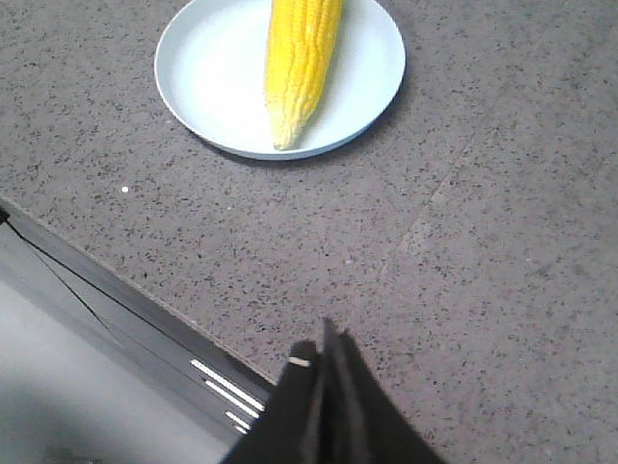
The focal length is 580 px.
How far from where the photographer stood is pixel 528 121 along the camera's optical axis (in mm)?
415

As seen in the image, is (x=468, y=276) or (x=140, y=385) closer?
(x=468, y=276)

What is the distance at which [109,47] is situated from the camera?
1.510 feet

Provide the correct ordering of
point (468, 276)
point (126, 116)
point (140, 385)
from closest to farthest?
point (468, 276) < point (126, 116) < point (140, 385)

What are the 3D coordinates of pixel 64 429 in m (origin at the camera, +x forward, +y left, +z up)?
(1.089, 0.452, -0.364)

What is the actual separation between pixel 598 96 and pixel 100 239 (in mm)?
366

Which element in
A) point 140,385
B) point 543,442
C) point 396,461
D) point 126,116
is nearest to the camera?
point 396,461

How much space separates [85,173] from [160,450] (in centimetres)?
80.6

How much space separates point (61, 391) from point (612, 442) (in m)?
1.047

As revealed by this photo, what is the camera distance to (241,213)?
0.382 metres

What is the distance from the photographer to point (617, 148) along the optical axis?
1.319ft

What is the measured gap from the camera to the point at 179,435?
1078 mm

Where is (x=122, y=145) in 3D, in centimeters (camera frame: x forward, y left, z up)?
(41.2, 13.2, 6.2)

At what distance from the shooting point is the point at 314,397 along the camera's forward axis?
90 millimetres

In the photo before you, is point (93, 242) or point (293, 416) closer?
point (293, 416)

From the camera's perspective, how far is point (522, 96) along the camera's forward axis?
42.7 cm

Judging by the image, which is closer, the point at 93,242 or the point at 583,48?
the point at 93,242

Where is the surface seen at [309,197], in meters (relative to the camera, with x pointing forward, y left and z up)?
(0.388, 0.000, 0.023)

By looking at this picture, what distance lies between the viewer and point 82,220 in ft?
1.253

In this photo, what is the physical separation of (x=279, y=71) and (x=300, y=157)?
6.1 centimetres

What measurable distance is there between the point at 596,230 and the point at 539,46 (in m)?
0.166

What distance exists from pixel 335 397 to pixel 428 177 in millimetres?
319

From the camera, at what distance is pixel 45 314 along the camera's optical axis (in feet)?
3.914
